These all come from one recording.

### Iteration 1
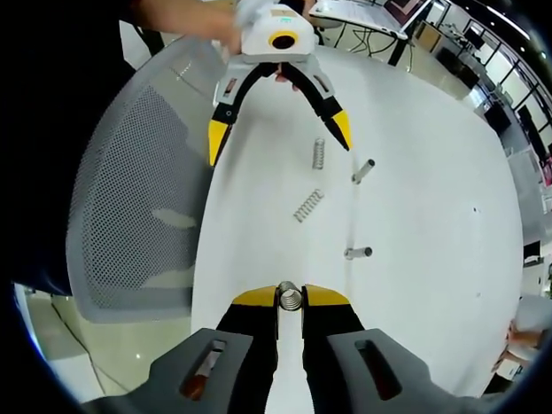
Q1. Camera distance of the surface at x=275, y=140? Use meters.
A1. The surface at x=275, y=140 sits about 0.293 m away.


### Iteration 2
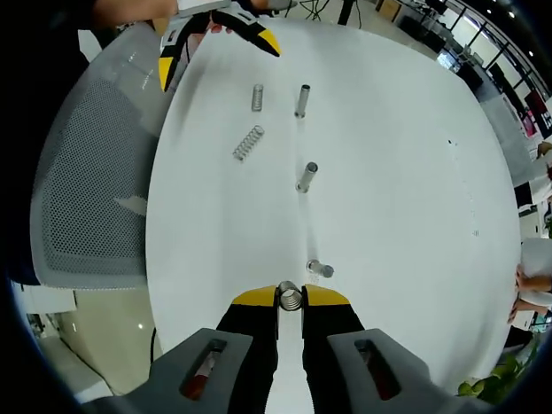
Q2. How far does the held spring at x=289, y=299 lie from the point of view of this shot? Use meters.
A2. About 0.112 m.


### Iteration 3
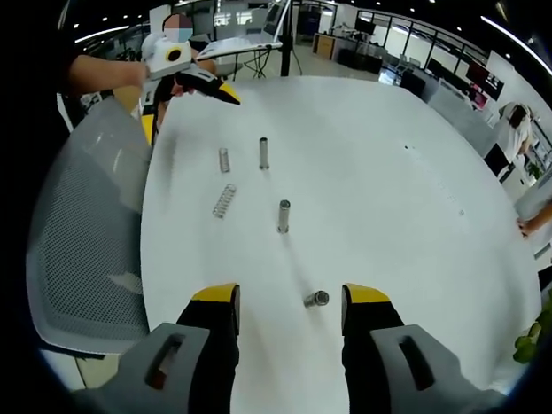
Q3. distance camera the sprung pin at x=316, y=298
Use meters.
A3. Somewhere near 0.150 m.

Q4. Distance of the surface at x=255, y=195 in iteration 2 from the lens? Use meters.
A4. Roughly 0.222 m.

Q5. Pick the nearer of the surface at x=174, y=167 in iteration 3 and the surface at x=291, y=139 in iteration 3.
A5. Looks like the surface at x=174, y=167 in iteration 3.


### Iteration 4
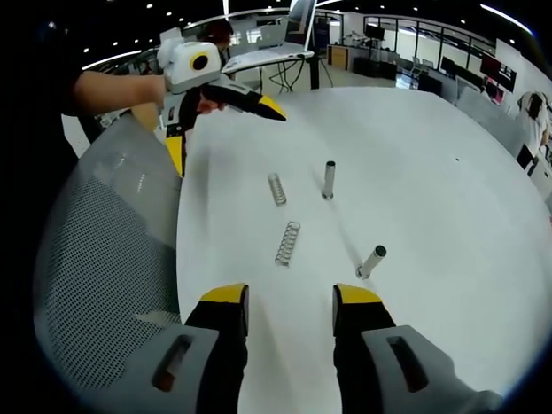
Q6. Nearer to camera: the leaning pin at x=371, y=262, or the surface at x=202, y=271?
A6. The leaning pin at x=371, y=262, it seems.

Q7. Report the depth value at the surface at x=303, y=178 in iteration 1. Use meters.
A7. It's roughly 0.274 m from the lens.

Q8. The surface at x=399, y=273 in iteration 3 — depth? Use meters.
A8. The depth is 0.208 m.

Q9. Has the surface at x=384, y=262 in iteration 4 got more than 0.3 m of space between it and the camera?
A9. nope

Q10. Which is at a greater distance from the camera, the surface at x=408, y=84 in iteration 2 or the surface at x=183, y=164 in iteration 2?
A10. the surface at x=408, y=84 in iteration 2

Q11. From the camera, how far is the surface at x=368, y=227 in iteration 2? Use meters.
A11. About 0.217 m from the camera.

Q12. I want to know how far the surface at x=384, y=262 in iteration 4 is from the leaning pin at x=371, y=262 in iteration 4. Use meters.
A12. It's about 0.054 m.

